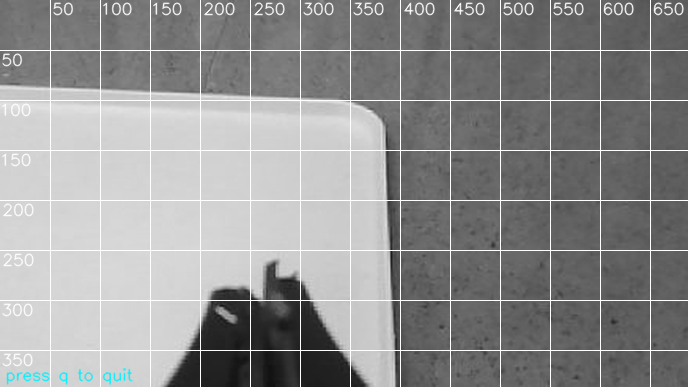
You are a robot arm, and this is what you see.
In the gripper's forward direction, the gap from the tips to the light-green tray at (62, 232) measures 28.7cm.
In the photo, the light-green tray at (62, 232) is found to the left of the gripper.
